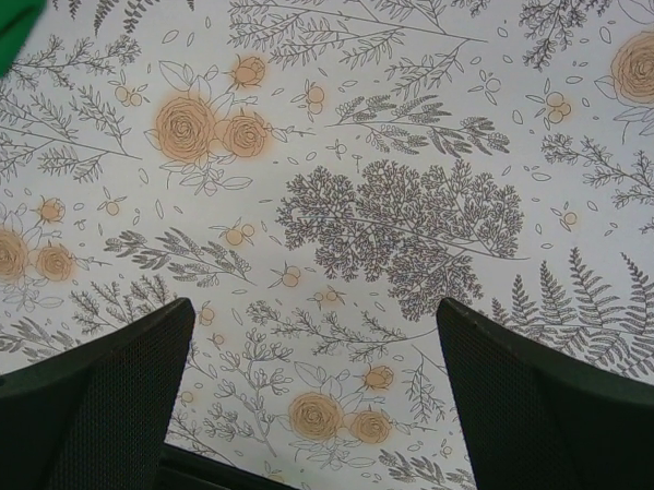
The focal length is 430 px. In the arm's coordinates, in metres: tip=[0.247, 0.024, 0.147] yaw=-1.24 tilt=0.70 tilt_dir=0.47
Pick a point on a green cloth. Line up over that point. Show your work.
Green cloth: at (3, 11)
Spot straight below the gripper: (341, 244)
Error right in the picture: about -0.218 m
Error up in the picture: about 0.150 m
Picture right, in the arm's axes = (cos(yaw), sin(yaw)) = (cos(-1.24), sin(-1.24)) = (0.325, -0.946)
Picture up, in the arm's axes = (-sin(yaw), cos(yaw)) = (0.946, 0.325)
Move = error right * picture right + error up * picture up = -0.218 * (0.325, -0.946) + 0.150 * (0.946, 0.325) = (0.071, 0.255) m
Target = tip + move = (0.247, 0.024) + (0.071, 0.255) = (0.318, 0.279) m
Distance to move = sqrt(0.071^2 + 0.255^2) = 0.265 m
Already lined up (within 0.02 m)? 0.265 >= 0.02, so no
